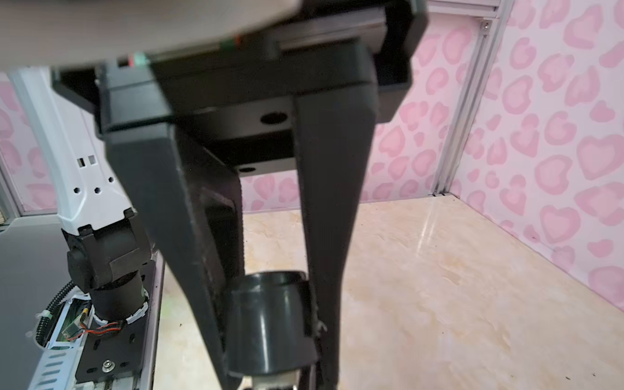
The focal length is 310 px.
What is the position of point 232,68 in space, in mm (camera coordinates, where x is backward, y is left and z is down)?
(-78, 20, -29)

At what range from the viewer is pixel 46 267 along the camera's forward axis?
1.517 feet

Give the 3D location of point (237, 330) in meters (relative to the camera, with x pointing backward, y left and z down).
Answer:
(-0.079, 0.020, 0.034)

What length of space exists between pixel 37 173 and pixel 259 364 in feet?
2.41

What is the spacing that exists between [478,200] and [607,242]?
26.8cm

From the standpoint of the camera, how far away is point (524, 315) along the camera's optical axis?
490mm

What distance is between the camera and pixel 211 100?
0.08 meters

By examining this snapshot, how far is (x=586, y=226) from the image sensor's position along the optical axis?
604mm

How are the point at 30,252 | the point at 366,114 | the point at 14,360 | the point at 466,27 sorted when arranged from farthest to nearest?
1. the point at 466,27
2. the point at 30,252
3. the point at 14,360
4. the point at 366,114

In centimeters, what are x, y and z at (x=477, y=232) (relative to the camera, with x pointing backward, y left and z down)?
(-69.3, -35.3, 8.0)

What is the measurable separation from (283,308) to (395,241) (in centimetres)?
58.4

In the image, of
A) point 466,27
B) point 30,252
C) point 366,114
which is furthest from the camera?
point 466,27

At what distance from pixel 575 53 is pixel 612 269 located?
36.7 cm

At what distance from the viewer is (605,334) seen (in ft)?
1.56

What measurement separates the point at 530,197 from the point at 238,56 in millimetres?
782

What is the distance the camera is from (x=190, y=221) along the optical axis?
0.264ft

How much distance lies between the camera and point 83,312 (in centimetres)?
39.1

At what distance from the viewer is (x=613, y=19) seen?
0.58m

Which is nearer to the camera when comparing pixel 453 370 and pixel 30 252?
pixel 453 370

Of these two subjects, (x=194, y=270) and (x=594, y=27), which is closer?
(x=194, y=270)

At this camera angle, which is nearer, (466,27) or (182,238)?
(182,238)

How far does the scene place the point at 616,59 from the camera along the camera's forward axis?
1.875ft

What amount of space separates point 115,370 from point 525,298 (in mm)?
609
